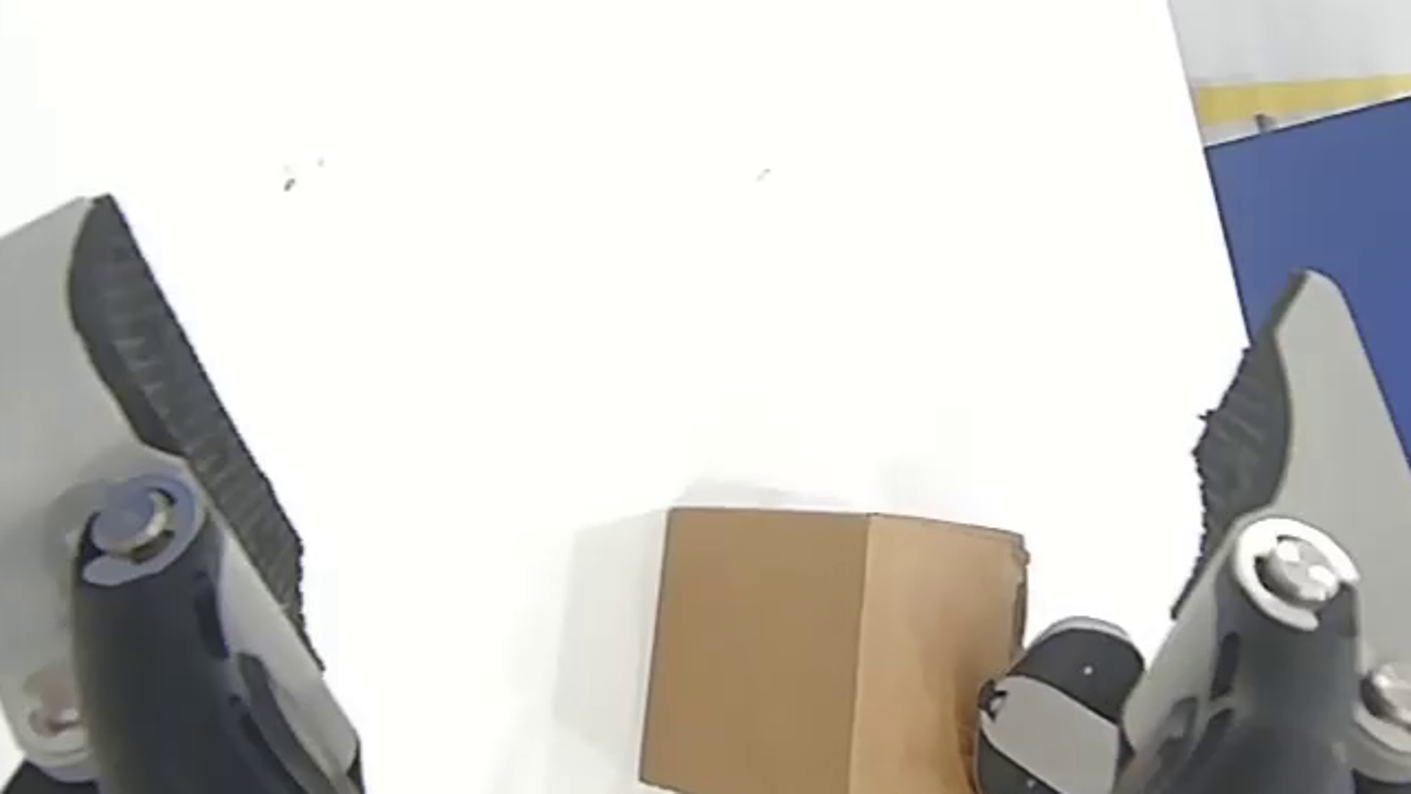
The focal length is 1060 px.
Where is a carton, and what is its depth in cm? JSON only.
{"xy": [809, 665], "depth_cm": 27.5}
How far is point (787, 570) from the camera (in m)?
0.29
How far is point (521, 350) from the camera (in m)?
0.31
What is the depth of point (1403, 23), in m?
4.11
